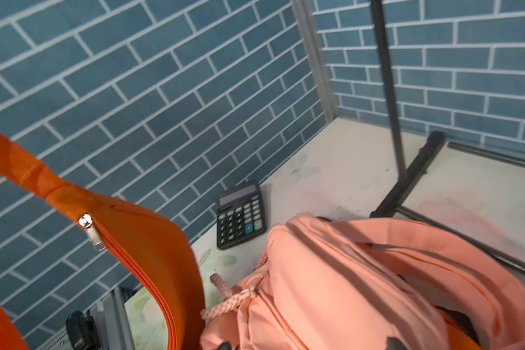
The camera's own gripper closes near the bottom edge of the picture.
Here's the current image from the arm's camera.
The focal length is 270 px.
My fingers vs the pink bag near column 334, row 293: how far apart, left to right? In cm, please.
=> 3.1 to the right
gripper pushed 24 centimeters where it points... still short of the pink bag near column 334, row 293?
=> No
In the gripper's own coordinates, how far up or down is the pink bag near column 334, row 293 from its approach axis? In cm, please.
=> 11.5 down
